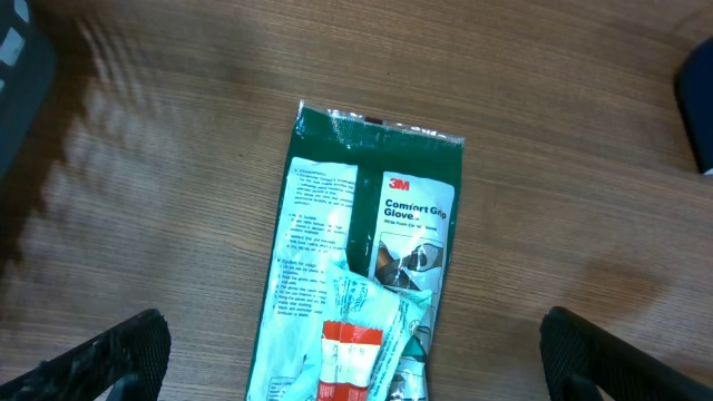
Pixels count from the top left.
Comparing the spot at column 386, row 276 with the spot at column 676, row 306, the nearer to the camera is the spot at column 386, row 276.
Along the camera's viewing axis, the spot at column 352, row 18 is 31.1 cm out.
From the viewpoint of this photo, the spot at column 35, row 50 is 24.7 cm away.
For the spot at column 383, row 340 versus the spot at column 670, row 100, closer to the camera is the spot at column 383, row 340.
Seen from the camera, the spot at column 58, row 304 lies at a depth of 24.3 cm.
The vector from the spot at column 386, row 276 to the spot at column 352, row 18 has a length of 21.9 cm.
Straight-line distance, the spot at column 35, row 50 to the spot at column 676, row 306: 53.8 cm.
